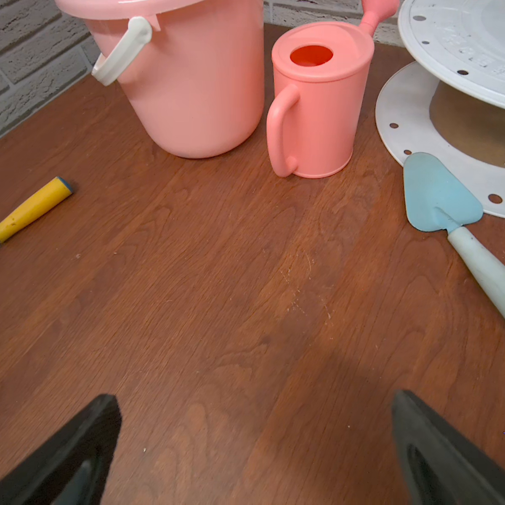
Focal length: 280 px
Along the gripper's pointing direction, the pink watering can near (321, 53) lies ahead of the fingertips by 26 cm.
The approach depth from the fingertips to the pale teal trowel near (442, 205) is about 22 cm.
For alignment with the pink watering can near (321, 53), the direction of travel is right.
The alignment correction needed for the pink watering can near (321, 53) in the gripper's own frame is 6 cm to the right and 12 cm up.
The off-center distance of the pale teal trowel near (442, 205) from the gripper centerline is 19 cm to the right.
